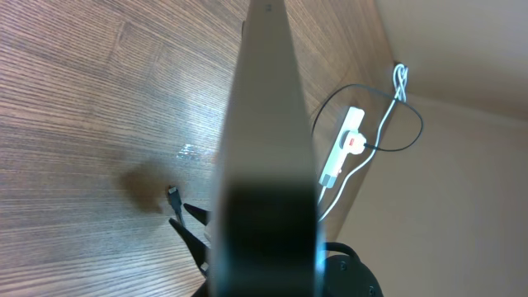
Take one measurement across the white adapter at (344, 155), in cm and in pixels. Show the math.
Real size ~ 20.1 cm
Edges: (331, 187), (363, 111)
Apparent size = sqrt((363 - 331)**2 + (187 - 111)**2) = 82 px
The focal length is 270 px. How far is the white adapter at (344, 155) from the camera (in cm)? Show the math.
Distance from the camera = focal length * real size / apparent size = 270 * 20.1 / 82 = 66.2 cm
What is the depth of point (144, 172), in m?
0.278
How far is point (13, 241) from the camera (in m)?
0.210
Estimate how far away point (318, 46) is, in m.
0.439
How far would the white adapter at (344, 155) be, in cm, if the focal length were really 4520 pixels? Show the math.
Distance from the camera = focal length * real size / apparent size = 4520 * 20.1 / 82 = 1108.0 cm
